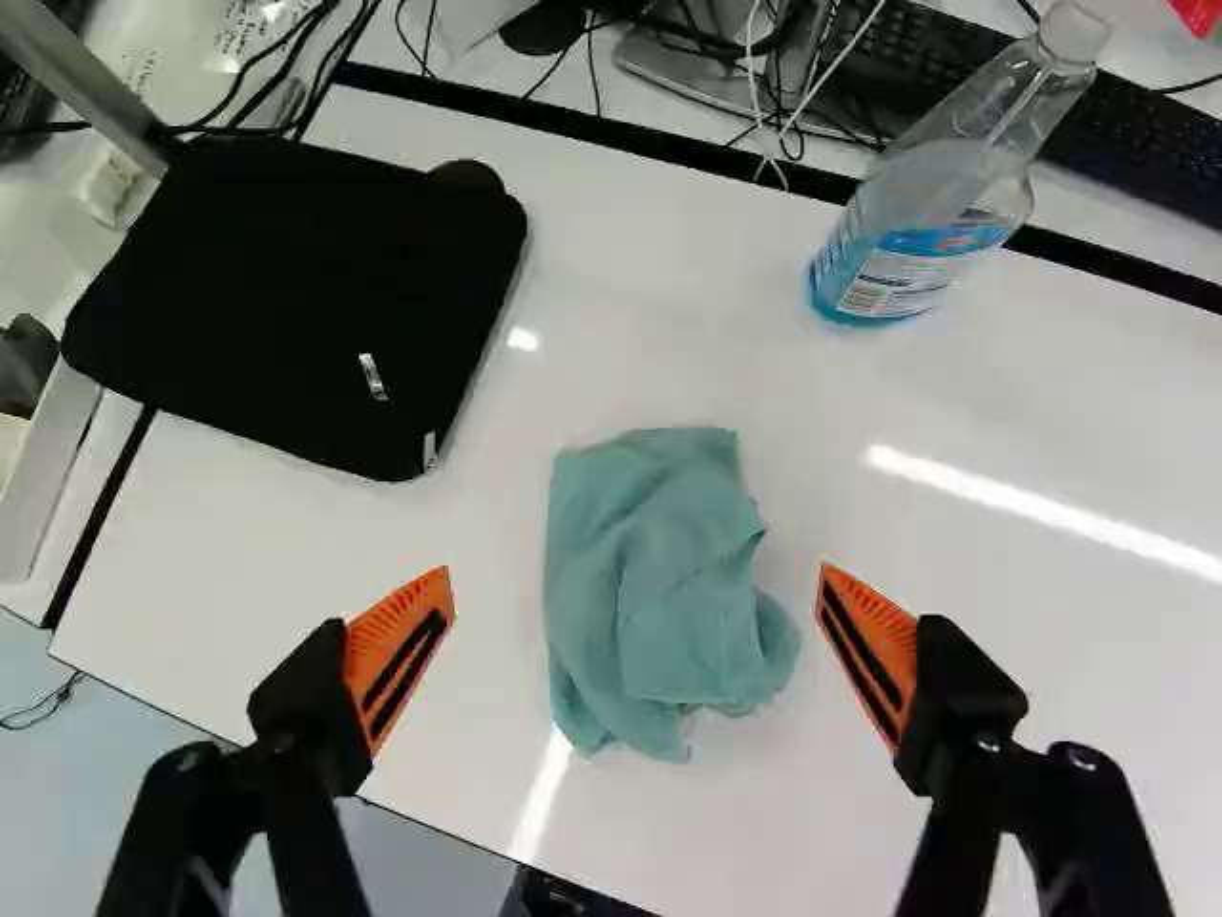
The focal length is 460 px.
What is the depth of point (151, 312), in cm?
34.7
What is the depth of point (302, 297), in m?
0.351
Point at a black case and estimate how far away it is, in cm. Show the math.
Location: (281, 258)
Edge pixels: (243, 435), (341, 153)
Span in the image = sqrt((341 - 243)^2 + (435 - 153)^2) = 299 px
Real span ≈ 24.5 cm
Depth = focal length * real span / span in the image = 460 * 24.5 / 299 = 37.7 cm
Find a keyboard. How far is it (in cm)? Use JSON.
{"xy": [1131, 138], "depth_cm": 38.7}
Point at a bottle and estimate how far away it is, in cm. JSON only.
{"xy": [944, 195], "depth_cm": 26.4}
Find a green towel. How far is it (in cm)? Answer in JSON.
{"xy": [663, 629], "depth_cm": 29.1}
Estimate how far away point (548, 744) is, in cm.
32.6
